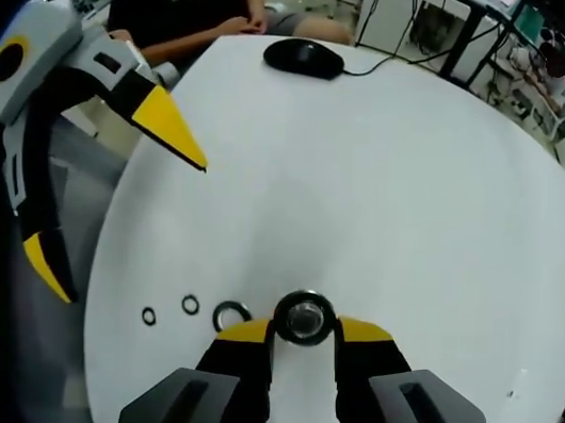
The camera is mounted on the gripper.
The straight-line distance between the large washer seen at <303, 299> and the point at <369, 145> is 7 in.
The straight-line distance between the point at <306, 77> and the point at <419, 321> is 12 in.
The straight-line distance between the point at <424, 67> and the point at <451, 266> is 81 in.
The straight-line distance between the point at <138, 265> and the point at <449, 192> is 13 in.
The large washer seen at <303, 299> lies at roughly 5 in from the camera.
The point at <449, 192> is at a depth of 8 in.
